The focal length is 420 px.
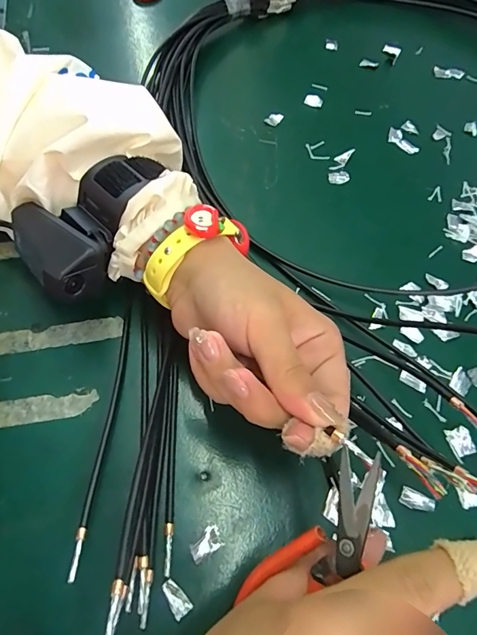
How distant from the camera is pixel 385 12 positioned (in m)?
0.47

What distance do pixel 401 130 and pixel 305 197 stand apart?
0.398 ft

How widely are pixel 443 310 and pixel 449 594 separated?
188 mm

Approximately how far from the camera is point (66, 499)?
21.2 cm

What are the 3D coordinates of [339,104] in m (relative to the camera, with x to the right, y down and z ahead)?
(0.092, -0.195, 0.381)

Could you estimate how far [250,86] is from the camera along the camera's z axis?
17.69 inches

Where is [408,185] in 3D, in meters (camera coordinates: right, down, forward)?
(0.137, -0.107, 0.339)

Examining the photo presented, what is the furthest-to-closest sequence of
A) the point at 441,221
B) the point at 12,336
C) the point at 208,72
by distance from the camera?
the point at 208,72, the point at 441,221, the point at 12,336

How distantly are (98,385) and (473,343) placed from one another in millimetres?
238

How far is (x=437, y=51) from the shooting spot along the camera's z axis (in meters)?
0.44

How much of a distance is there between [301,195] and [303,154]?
0.142ft

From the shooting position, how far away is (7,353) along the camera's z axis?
0.802 feet

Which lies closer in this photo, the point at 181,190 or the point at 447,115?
the point at 181,190

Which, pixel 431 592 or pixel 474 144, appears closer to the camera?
pixel 431 592

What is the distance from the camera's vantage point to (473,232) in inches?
12.47

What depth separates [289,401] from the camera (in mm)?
169

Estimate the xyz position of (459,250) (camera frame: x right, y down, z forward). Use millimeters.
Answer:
(162, -49, 311)

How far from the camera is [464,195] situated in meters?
0.34

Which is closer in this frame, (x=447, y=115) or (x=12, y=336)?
(x=12, y=336)

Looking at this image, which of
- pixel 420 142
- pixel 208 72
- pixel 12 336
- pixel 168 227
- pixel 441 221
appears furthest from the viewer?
pixel 208 72

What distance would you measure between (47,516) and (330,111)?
1.246ft

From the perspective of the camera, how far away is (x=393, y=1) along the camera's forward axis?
0.47 m

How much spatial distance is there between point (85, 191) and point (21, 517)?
6.88 inches
